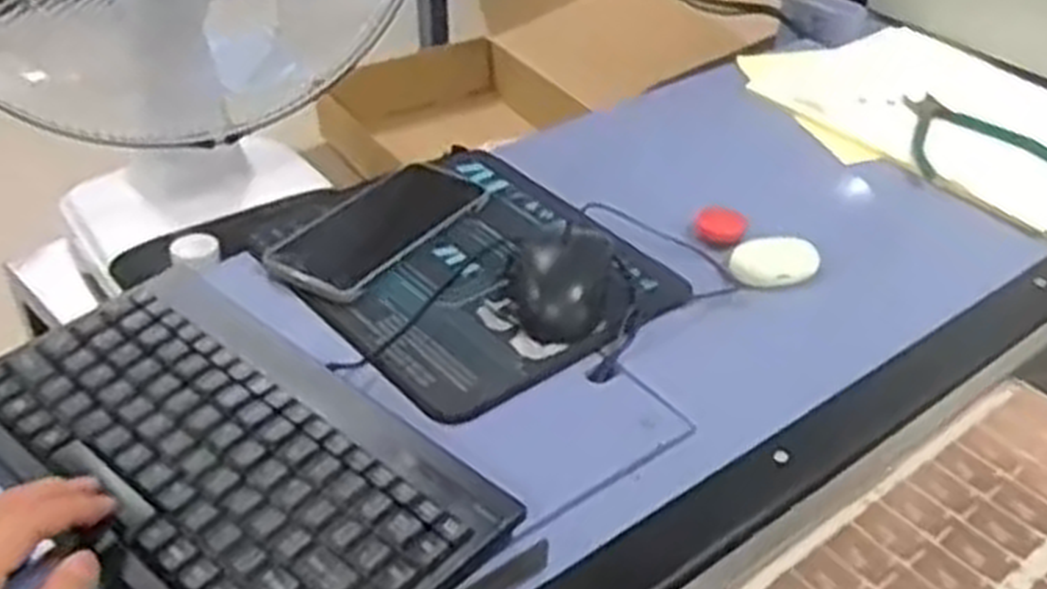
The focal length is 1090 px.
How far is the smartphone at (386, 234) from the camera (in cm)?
75.4
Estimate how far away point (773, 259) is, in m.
0.78
